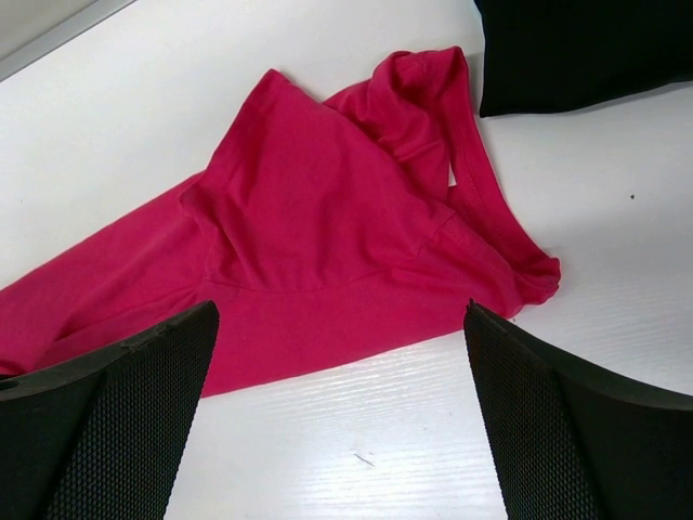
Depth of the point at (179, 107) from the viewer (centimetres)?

That's 38.6 centimetres.

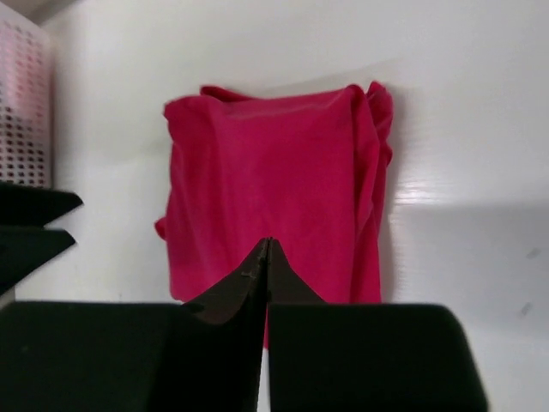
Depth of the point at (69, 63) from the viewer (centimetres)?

That's 45.9 centimetres.

